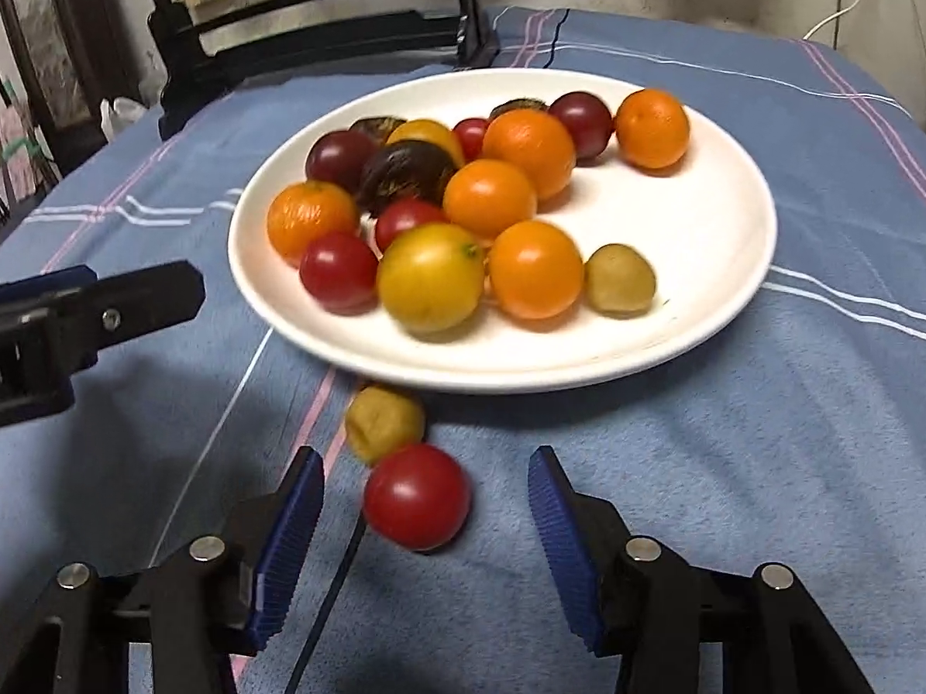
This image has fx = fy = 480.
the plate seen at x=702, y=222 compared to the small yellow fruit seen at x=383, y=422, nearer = small yellow fruit
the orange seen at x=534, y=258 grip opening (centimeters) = 3.3
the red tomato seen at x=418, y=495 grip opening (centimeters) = 2.9
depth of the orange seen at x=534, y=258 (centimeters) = 15.6
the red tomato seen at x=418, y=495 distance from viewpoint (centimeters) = 12.2
